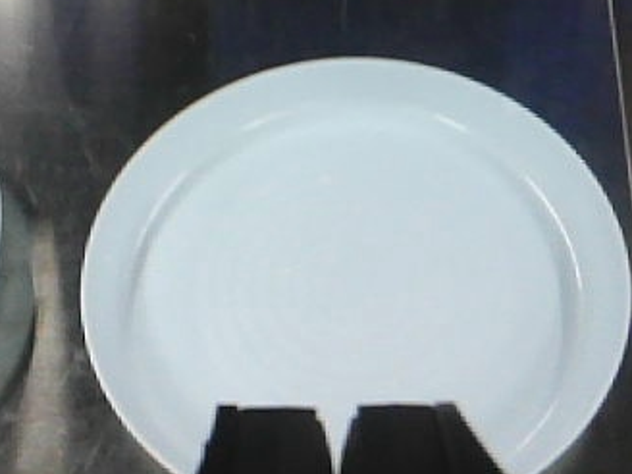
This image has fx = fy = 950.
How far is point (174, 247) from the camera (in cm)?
34.5
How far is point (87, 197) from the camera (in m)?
0.363
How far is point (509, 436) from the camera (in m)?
0.304
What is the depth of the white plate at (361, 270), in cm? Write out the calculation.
True size ≈ 18.4 cm
Endpoints: (84, 267), (629, 273)
Size in pixels = √((629 - 84)² + (273 - 267)²) = 545 px
Depth = focal length × true size / size in pixels = 950 × 18.4 / 545 = 32.1 cm
